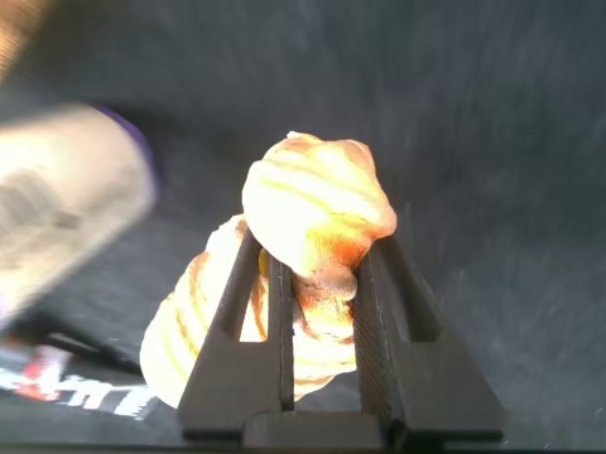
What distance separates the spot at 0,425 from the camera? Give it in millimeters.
440mm.
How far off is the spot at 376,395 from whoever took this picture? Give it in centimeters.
8.4cm.
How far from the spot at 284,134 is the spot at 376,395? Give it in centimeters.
13.5cm.
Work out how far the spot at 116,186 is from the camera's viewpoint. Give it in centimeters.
19.0cm.
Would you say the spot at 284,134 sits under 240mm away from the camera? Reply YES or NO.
YES.
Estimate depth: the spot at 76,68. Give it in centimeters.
20.0cm.
